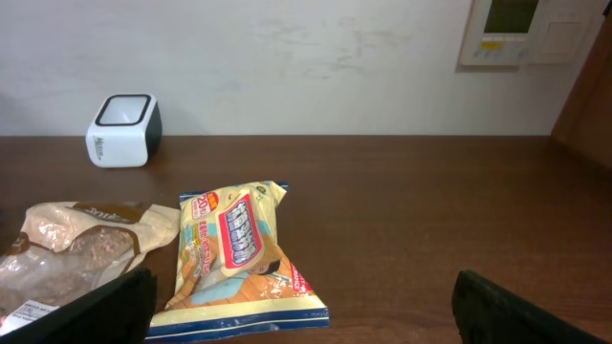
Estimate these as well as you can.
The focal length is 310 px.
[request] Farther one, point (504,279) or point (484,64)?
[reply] That would be point (484,64).
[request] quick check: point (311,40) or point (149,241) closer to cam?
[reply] It's point (149,241).
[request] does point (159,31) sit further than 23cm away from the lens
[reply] Yes
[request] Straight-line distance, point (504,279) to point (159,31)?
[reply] Estimated: 62.0cm.
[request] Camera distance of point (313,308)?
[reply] Roughly 23.3cm.
